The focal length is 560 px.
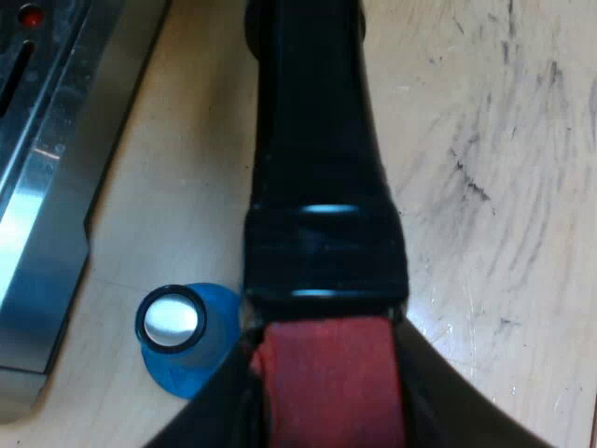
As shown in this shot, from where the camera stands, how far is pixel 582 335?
0.262 m

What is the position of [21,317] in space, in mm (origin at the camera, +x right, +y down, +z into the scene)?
(-110, 31, 221)

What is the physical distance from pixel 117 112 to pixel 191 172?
0.044 m

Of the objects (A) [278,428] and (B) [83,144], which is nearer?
(A) [278,428]

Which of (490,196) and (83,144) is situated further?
(490,196)

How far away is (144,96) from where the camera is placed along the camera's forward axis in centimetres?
29.6

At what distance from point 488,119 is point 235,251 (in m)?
0.147

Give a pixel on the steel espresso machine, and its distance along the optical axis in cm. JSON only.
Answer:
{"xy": [37, 187], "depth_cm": 22.4}

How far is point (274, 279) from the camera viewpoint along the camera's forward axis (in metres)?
0.088

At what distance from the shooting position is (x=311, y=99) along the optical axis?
0.365 feet

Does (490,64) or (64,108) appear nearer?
(64,108)

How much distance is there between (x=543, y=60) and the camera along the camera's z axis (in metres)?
0.305

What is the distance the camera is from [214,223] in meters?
0.276

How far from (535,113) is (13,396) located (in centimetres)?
27.5

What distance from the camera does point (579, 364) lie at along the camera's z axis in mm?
258

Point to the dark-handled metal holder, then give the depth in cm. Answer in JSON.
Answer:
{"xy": [316, 187], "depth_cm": 9.9}

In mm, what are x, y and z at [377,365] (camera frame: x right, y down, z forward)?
(11, 19, 84)

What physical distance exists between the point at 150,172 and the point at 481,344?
0.180m

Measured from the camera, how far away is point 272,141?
0.345ft
